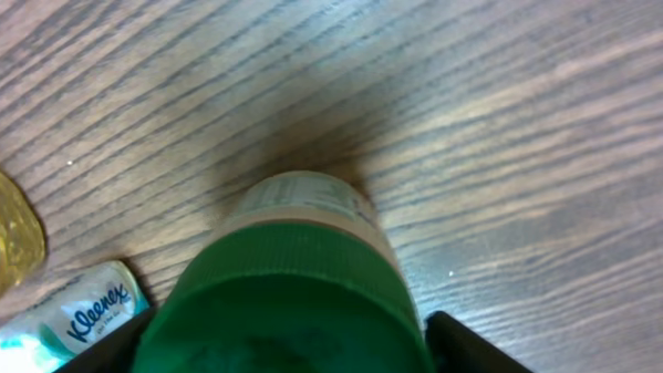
**Determine the axial distance between the fingertips and the bottle at (0, 244).**
1.8 in more.

**How far to the side of the end effector does the bottle at (0, 244) lie?**
4.7 in to the left.

